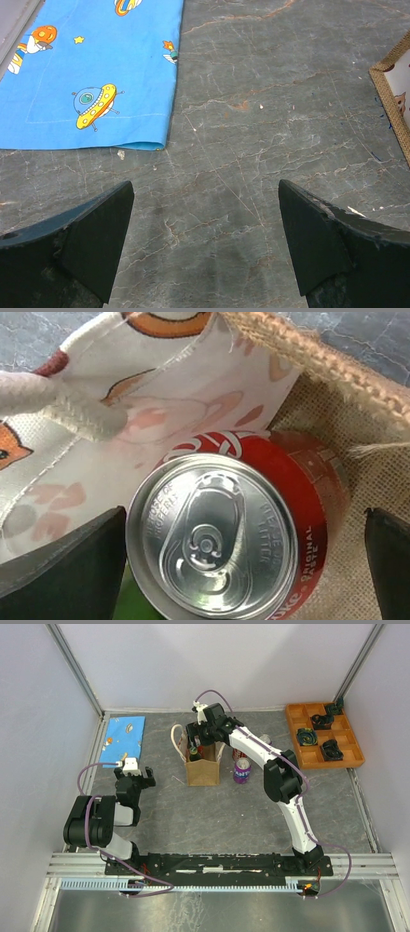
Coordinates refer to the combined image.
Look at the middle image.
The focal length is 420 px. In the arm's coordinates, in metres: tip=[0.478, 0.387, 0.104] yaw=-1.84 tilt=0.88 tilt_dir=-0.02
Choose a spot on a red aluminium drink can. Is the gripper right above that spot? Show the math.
Red aluminium drink can: at (229, 543)
Where the gripper would land: (245, 522)
Offset right in the picture ≈ 0.005 m, ignoring height (the point only appears left of the landing spot because of the viewpoint)
Offset up in the picture ≈ -0.001 m
Picture right, in the arm's axes = (cos(yaw), sin(yaw)) = (cos(-1.84), sin(-1.84)) = (-0.266, -0.964)
Picture up, in the arm's axes = (-sin(yaw), cos(yaw)) = (0.964, -0.266)
Move = offset right * picture right + offset up * picture up = 0.005 * (-0.266, -0.964) + (-0.001) * (0.964, -0.266) = (-0.002, -0.005) m
Target = tip + move = (0.478, 0.387) + (-0.002, -0.005) = (0.476, 0.382) m
Length of the move = sqrt((-0.002)^2 + (-0.005)^2) = 0.005 m
Lined up (within 0.02 m)? 0.005 < 0.02, so yes
